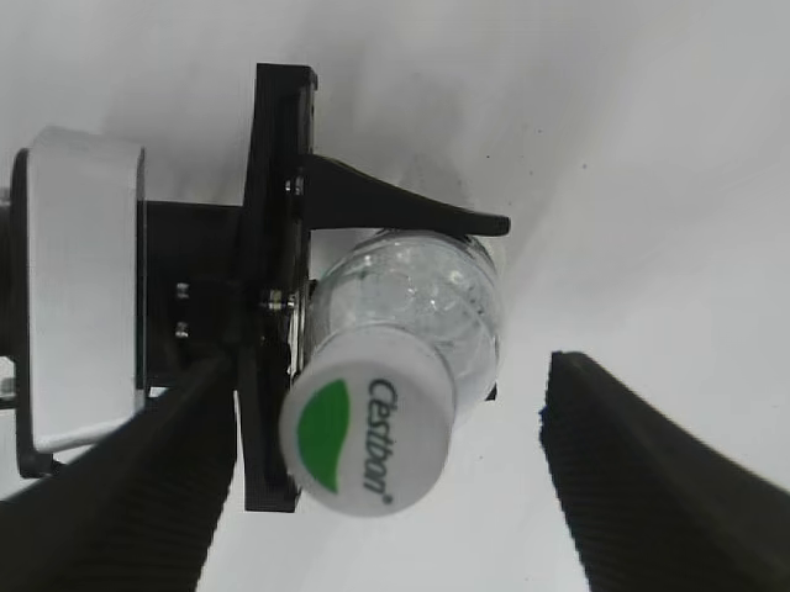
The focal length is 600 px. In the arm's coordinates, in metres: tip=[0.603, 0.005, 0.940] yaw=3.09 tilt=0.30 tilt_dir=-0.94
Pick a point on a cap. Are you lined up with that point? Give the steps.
Cap: pixel (382, 475)
Going straight down, the gripper lands at: (392, 400)
Offset right in the image ~ 0.001 m
Offset up in the image ~ -0.007 m
Image right, in the arm's axes = (cos(yaw), sin(yaw)) = (cos(3.09), sin(3.09)) = (-0.999, 0.052)
Image up, in the arm's axes = (-sin(yaw), cos(yaw)) = (-0.052, -0.999)
Move = offset right * image right + offset up * image up = 0.001 * (-0.999, 0.052) + (-0.007) * (-0.052, -0.999) = (-0.001, 0.007) m
Target = tip + move = (0.603, 0.005) + (-0.001, 0.007) = (0.602, 0.012) m
Length of the move = sqrt((-0.001)**2 + 0.007**2) = 0.007 m
Lined up (within 0.02 m)? 0.007 < 0.02, so yes
